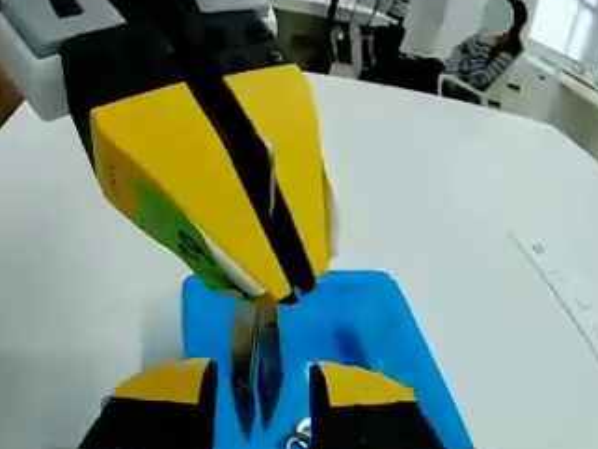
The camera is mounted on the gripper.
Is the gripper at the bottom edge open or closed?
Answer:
Open, with its tips apart
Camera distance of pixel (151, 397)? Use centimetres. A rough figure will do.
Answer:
9 cm
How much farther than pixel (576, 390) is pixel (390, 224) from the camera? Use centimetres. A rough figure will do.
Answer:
12 cm
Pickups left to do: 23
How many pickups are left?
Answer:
There are 23 pickups left.
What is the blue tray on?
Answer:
The blue tray is on the white table.
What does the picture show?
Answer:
Yellow and black gripper parts and a pointed metal object are seen over a blue tray on a white table, with a person in the background.
